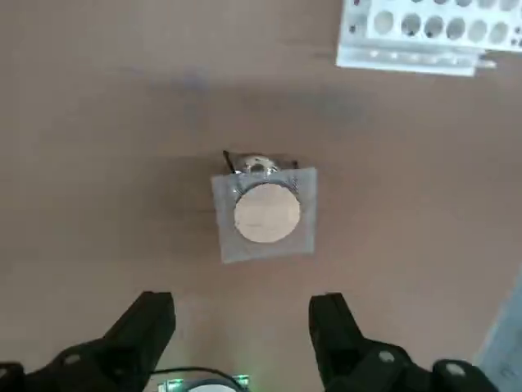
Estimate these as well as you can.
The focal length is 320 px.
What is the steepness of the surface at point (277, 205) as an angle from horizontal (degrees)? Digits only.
1

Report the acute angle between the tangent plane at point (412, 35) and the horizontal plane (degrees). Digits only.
10

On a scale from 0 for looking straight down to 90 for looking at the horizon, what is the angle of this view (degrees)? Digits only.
25

